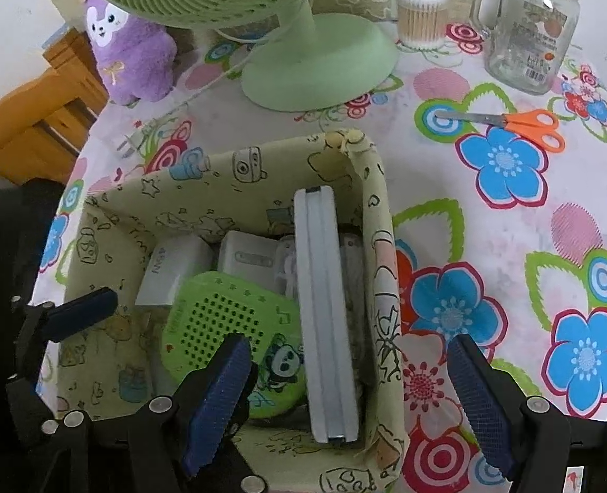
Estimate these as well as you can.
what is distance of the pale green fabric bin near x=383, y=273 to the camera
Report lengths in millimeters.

around 120 millimetres

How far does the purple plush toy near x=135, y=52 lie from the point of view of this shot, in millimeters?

around 310 millimetres

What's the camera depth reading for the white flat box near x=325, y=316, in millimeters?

around 138 millimetres

